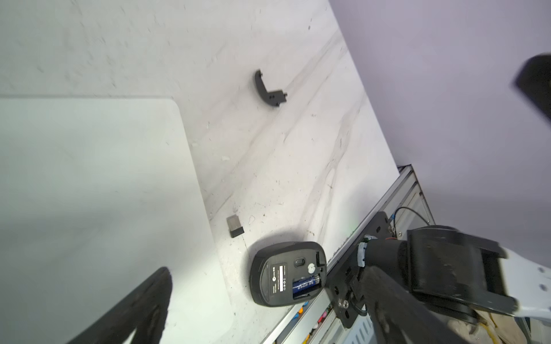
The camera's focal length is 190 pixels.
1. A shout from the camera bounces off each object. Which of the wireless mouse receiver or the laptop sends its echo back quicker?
the laptop
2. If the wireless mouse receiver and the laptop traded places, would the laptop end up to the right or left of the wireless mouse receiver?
right
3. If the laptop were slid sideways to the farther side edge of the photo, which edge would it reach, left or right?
right
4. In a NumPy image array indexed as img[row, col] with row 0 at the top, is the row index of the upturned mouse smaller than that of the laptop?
no
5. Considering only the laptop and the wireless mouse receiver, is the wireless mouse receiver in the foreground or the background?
the background
